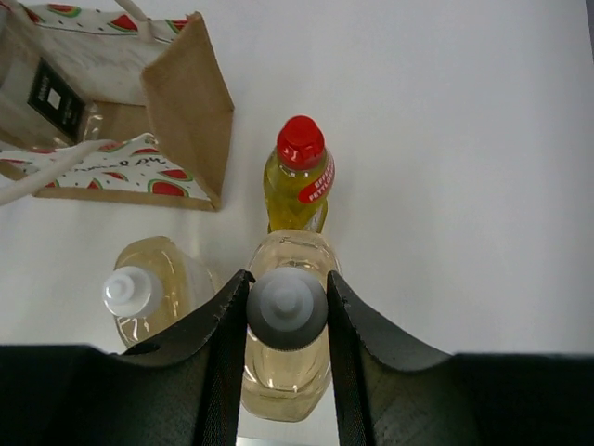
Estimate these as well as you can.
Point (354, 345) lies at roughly 8.2 cm from the camera.
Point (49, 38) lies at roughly 33.1 cm from the camera.
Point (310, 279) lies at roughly 12.8 cm from the camera.
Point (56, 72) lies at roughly 36.2 cm from the camera.
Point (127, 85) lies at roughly 39.2 cm from the camera.
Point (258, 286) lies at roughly 12.5 cm from the camera.
